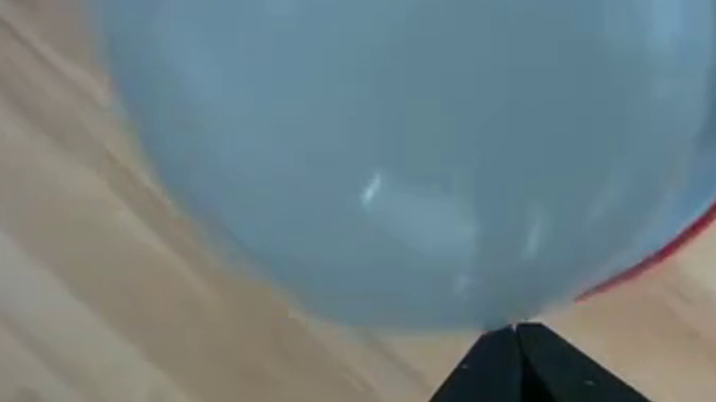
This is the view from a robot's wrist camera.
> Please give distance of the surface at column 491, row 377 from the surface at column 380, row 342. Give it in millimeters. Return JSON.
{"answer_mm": 208}
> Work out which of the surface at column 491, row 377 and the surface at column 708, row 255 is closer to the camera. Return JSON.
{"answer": "surface at column 491, row 377"}
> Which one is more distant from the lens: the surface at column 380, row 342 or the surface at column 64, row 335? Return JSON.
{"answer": "surface at column 64, row 335"}
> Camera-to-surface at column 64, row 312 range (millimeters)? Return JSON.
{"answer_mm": 354}
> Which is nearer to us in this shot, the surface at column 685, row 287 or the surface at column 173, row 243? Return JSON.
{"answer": "surface at column 685, row 287"}
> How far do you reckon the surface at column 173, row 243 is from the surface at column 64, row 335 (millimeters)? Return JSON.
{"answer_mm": 84}
